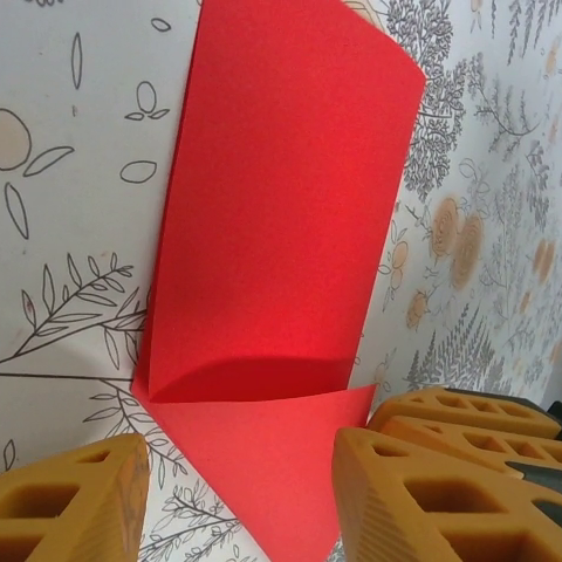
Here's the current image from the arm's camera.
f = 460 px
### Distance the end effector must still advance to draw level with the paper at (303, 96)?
57 millimeters

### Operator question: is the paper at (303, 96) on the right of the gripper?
yes

